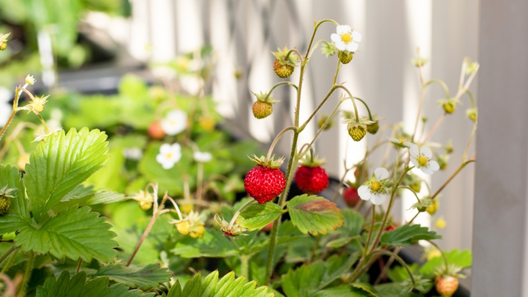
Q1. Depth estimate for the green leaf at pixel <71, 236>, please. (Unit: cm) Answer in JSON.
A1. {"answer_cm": 25}

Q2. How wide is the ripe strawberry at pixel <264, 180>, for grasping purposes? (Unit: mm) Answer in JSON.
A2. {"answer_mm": 14}

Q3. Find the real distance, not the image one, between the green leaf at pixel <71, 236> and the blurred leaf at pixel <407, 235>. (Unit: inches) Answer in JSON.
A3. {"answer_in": 5}

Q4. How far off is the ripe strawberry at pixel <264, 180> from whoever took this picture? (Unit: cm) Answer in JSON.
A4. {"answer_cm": 26}

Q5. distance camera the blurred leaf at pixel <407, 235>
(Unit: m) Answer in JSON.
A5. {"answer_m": 0.30}

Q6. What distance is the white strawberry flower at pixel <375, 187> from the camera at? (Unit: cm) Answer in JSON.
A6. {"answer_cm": 29}

